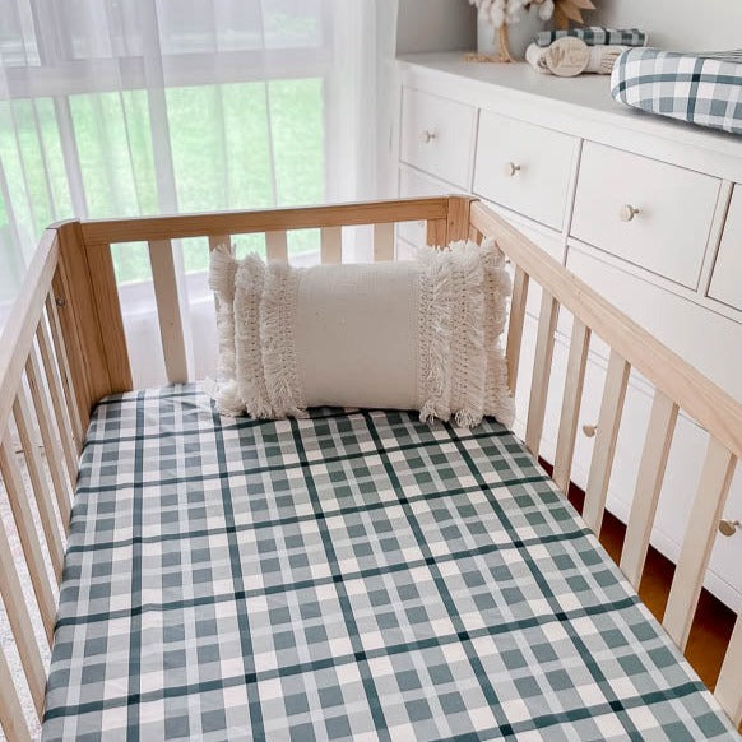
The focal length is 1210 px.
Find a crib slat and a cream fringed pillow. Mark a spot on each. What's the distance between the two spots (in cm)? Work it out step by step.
Crib slat: at (698, 542), depth ≈ 163.3 cm
Cream fringed pillow: at (365, 335), depth ≈ 200.5 cm
Offset in the image plane ≈ 53.4 cm
Depth offset = 200.5 - 163.3 = 37.2 cm
Straight-line distance = sqrt(offset in the image plane^2 + depth offset^2) = sqrt(53.4^2 + 37.2^2) = 65.1 cm
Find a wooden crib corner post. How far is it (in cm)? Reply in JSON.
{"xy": [91, 319], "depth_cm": 210.0}
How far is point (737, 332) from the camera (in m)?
1.951
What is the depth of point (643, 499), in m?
1.748
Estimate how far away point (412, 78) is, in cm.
259.2
